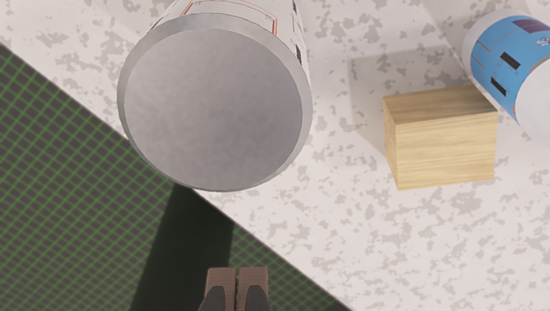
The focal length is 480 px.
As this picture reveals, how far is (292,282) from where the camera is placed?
1475 mm

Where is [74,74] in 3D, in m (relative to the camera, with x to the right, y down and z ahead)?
(-0.121, -0.049, 0.286)

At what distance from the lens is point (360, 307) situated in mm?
382

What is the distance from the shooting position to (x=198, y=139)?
18.1cm

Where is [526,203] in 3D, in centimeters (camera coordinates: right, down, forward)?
(17.4, 3.3, 32.8)

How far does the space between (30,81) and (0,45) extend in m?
0.10

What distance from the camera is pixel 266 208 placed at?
334 millimetres

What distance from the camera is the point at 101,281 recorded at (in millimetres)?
1485

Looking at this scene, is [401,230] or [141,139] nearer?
[141,139]

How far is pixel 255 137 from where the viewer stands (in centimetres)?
18.0

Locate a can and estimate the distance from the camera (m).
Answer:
(218, 92), 0.171 m

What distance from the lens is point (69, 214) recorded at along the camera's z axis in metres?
1.35

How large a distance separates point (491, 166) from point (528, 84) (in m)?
0.08

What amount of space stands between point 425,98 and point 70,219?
1297mm

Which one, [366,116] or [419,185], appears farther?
[366,116]

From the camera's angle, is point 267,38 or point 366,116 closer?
point 267,38

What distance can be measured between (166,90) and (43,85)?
112.5cm

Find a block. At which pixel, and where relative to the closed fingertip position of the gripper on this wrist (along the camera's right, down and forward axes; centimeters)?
[440, 137], offset (10.2, -5.1, 10.3)

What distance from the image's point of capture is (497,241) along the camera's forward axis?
1.134 feet
